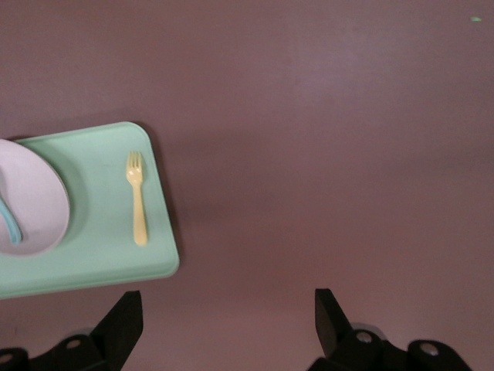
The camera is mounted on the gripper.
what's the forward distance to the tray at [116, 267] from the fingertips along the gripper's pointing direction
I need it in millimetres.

349 millimetres

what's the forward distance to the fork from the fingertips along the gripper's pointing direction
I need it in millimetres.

323 millimetres

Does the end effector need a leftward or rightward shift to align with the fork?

left

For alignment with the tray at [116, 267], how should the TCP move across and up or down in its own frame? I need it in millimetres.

218 millimetres left, 122 millimetres down

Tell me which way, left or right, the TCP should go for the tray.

left

